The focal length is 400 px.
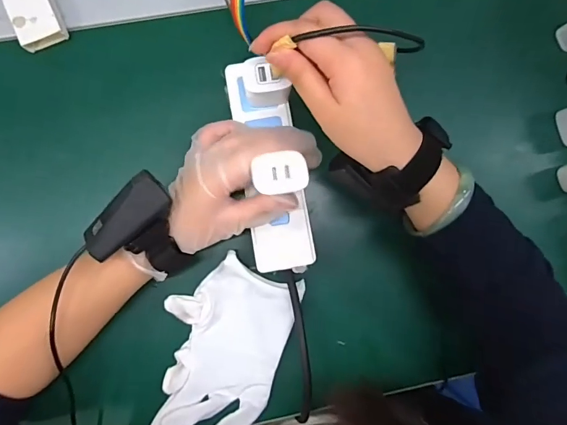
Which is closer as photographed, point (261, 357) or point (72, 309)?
point (72, 309)

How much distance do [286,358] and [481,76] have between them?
394 millimetres

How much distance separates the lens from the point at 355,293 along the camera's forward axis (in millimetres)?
395

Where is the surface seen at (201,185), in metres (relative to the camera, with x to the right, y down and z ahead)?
(-0.063, -0.023, 0.304)

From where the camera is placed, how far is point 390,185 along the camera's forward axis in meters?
0.29

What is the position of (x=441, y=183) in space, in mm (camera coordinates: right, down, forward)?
(119, -23, 299)

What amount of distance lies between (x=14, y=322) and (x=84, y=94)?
0.756ft

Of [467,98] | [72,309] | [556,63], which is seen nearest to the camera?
[72,309]

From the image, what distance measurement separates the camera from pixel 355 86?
0.26 metres

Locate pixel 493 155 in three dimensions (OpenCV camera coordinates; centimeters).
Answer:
(24.4, -6.8, 45.6)

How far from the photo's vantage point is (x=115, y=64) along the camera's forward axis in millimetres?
407

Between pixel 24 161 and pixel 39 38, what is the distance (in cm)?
12.7

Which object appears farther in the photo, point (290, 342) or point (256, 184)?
point (290, 342)

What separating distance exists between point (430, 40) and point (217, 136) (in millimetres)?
347

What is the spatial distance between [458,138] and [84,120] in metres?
0.44

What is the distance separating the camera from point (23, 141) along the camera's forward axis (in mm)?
398

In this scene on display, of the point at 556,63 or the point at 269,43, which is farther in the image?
the point at 556,63

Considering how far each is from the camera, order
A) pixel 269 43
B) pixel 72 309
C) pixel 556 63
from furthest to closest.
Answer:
pixel 556 63
pixel 72 309
pixel 269 43

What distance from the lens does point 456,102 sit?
19.48 inches

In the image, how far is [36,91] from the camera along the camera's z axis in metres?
0.38

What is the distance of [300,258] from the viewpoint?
0.36m

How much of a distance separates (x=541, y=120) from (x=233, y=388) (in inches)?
16.29

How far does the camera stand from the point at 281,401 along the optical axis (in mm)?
378
